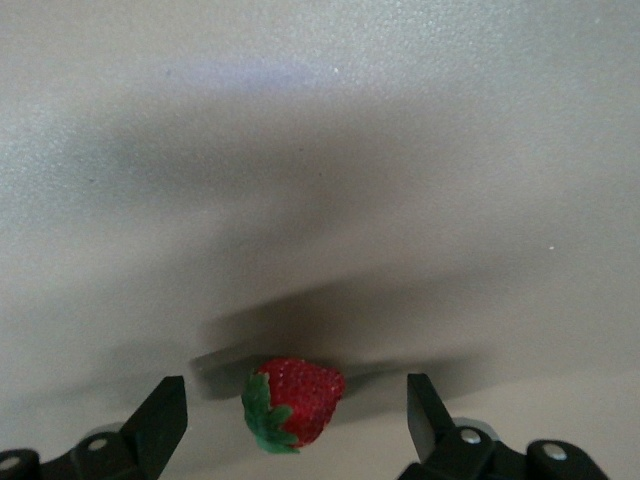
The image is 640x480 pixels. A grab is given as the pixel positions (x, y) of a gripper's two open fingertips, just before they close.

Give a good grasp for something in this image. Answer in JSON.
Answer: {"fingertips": [[225, 377], [359, 403]]}

